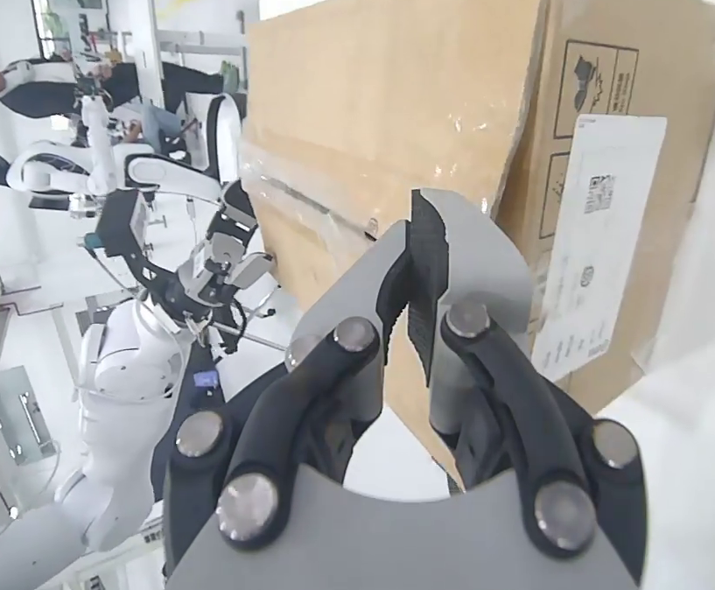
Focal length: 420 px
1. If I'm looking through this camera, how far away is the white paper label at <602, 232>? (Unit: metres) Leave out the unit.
0.171
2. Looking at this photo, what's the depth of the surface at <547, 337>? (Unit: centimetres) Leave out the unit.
18.3
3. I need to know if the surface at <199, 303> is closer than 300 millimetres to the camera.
No
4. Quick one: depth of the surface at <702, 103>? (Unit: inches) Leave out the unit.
6.8
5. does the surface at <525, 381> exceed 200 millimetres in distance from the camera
No
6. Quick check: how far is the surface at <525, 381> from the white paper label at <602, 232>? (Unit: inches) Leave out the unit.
5.1
